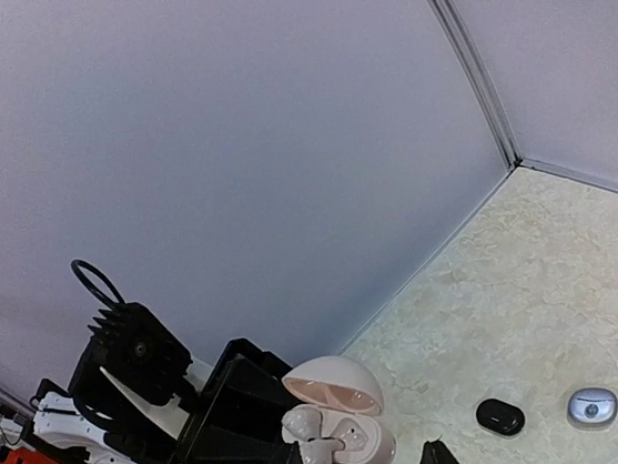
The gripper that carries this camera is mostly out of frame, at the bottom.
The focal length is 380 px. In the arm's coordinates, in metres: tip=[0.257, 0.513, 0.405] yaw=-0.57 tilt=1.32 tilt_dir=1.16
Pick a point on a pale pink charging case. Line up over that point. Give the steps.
Pale pink charging case: at (336, 387)
Going straight down, the gripper lands: below the picture
Error right in the picture ≈ -0.019 m
Error up in the picture ≈ 0.038 m
Picture right, in the arm's axes = (cos(yaw), sin(yaw)) = (cos(-0.57), sin(-0.57)) = (0.842, -0.540)
Picture up, in the arm's axes = (-sin(yaw), cos(yaw)) = (0.540, 0.842)
Move = error right * picture right + error up * picture up = -0.019 * (0.842, -0.540) + 0.038 * (0.540, 0.842) = (0.005, 0.042) m
Goal = tip + move = (0.257, 0.513) + (0.005, 0.042) = (0.262, 0.555) m
Length of the move = sqrt(0.005^2 + 0.042^2) = 0.042 m
Lined up to begin with (within 0.02 m)? 0.042 >= 0.02, so no
